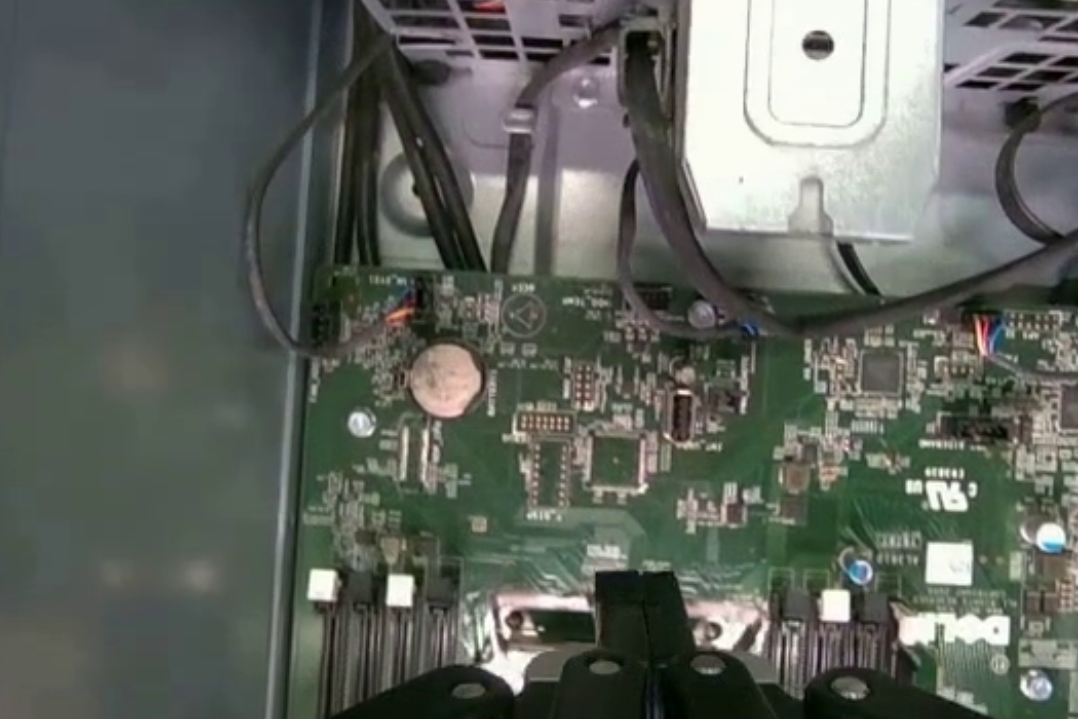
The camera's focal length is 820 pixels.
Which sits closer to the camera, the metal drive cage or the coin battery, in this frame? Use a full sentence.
Of the metal drive cage and the coin battery, nearest the camera position is the metal drive cage.
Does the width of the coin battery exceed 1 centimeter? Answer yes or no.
yes
